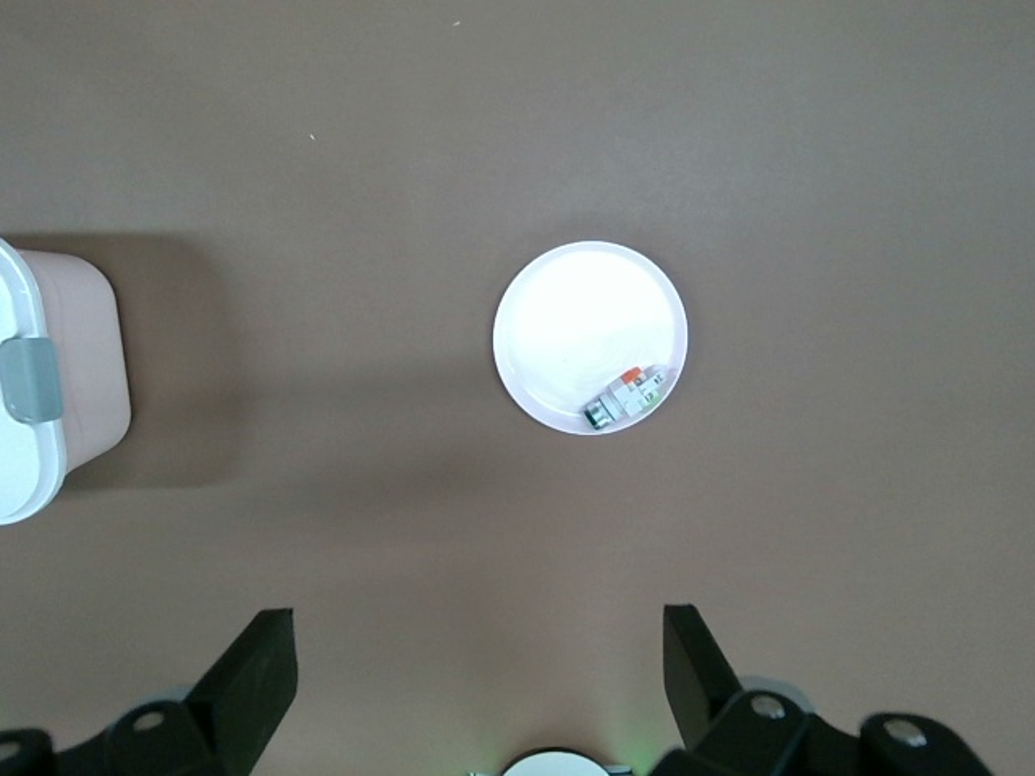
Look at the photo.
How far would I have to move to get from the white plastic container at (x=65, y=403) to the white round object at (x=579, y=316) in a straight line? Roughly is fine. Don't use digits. four hundred forty-seven millimetres
